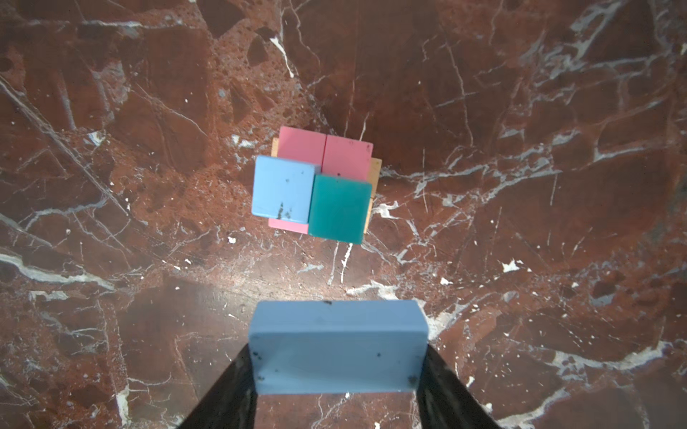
[request] Does the light blue block at (283, 190) surpass 7 centimetres in width? True or false?
[reply] false
[request] How broad is the teal cube at (339, 208)?
[reply] 2.9 centimetres
[request] What's the z-distance of the teal cube at (339, 208) from the camera?
[reply] 12.3 centimetres
[request] How far into the scene is the light blue block at (283, 190), counting from the camera?
[reply] 12.3 centimetres
